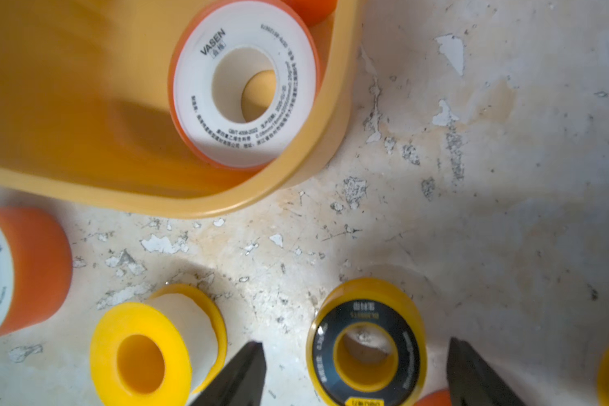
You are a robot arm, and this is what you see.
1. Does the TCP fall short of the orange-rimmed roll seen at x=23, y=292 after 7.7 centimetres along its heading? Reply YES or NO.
NO
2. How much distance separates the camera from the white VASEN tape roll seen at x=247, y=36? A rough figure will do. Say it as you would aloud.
twelve centimetres
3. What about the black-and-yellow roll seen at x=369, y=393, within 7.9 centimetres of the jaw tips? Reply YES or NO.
YES
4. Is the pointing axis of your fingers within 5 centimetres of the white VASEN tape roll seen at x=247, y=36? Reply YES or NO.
NO
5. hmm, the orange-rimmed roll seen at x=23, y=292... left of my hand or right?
left
